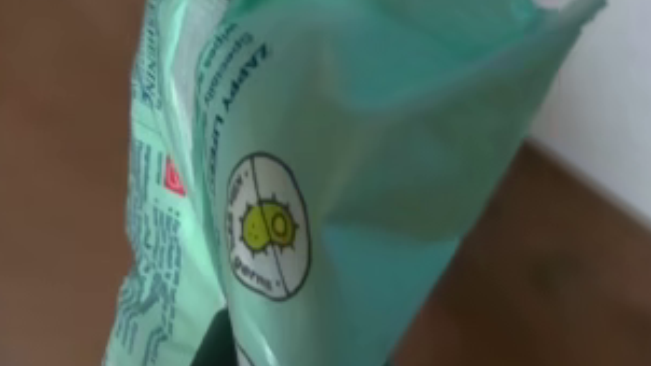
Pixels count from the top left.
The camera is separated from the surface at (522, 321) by 53 centimeters.
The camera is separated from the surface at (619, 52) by 45 centimeters.
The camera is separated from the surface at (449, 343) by 51 centimeters.
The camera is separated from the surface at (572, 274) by 56 centimeters.
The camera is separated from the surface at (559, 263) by 56 centimeters.
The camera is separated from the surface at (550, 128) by 55 centimeters.
